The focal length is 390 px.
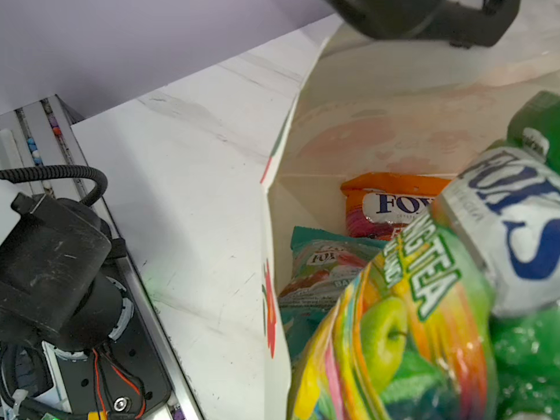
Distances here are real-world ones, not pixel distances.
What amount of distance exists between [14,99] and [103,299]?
1.129 feet

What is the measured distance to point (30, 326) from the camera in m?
0.275

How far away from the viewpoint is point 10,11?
48.8cm

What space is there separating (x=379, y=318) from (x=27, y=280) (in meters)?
0.253

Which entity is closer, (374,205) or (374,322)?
(374,322)

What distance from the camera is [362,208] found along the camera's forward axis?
1.147 feet

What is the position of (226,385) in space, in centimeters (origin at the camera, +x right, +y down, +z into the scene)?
(-4.3, 14.2, 35.0)

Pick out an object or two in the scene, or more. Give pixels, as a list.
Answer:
- teal packet [323, 265]
- orange packet [387, 199]

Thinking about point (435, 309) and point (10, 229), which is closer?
point (435, 309)

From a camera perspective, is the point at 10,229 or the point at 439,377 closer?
the point at 439,377

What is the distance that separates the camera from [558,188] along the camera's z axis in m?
0.069

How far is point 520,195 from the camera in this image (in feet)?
0.236

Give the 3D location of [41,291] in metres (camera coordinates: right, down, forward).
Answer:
(-0.142, 0.047, 0.269)

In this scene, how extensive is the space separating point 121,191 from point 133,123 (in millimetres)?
102

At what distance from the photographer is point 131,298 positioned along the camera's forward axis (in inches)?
15.60

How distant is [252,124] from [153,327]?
10.00 inches

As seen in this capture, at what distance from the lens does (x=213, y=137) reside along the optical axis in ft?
1.668

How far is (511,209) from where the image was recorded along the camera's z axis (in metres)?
0.071
